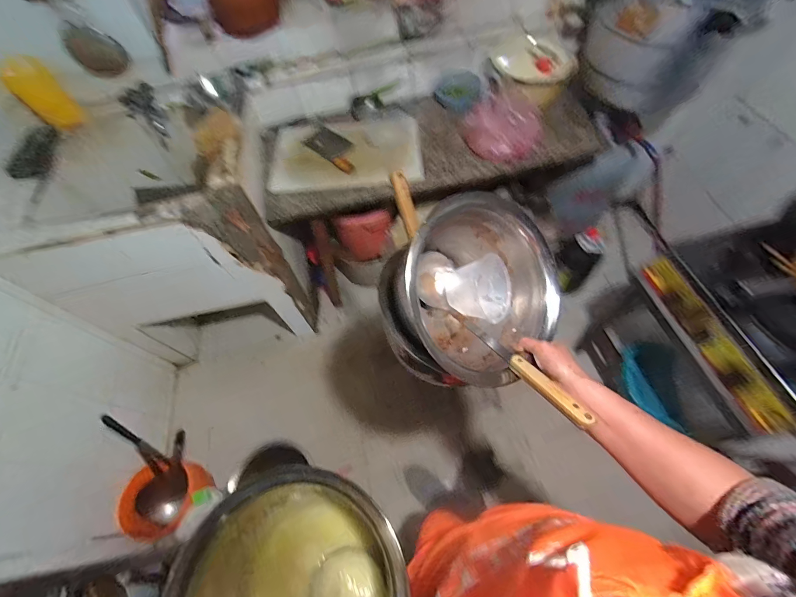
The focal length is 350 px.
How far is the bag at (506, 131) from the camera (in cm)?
103.3
